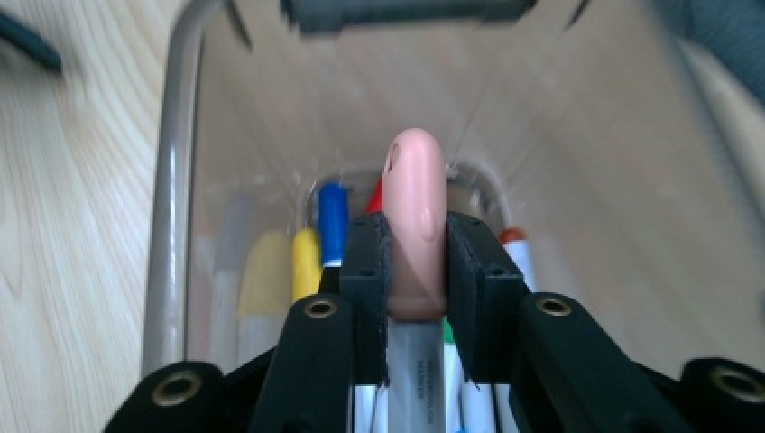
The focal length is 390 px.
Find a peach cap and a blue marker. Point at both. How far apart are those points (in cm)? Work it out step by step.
Peach cap: pixel (417, 208), depth ≈ 10.3 cm
Blue marker: pixel (332, 221), depth ≈ 20.4 cm
Difference across the image ≈ 3.5 cm
Depth difference = 20.4 − 10.3 = 10.1 cm
Straight-line distance = √(difference across the image² + depth difference²) = √(3.5² + 10.1²) = 10.7 cm
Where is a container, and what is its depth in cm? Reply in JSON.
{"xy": [172, 181], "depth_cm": 10.3}
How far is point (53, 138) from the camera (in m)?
0.248
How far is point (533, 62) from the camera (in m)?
0.281
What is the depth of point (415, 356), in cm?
9.4
